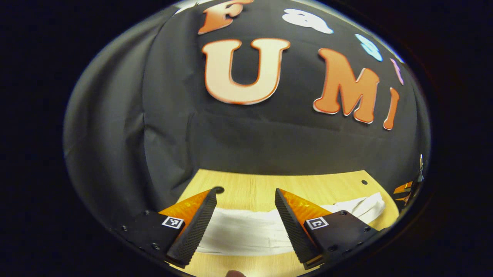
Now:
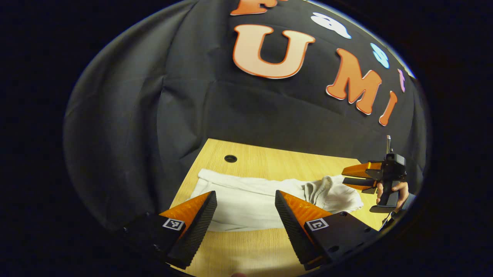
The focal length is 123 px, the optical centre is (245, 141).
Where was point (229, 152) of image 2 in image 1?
[218, 183]
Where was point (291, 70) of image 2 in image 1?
[268, 89]
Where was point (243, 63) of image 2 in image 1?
[216, 91]
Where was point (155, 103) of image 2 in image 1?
[141, 140]
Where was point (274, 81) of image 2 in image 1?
[252, 106]
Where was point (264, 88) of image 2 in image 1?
[242, 115]
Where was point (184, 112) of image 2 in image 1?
[169, 148]
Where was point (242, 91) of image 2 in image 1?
[221, 121]
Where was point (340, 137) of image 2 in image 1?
[341, 153]
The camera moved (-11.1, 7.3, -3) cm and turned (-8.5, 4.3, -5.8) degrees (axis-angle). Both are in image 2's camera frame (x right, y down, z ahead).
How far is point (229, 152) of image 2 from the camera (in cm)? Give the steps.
In image 1: (218, 183)
Lens distortion: too large to triangulate
Depth ≈ 59.8 cm
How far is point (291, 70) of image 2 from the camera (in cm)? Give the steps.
In image 1: (268, 89)
Lens distortion: too large to triangulate
Depth ≈ 40.6 cm
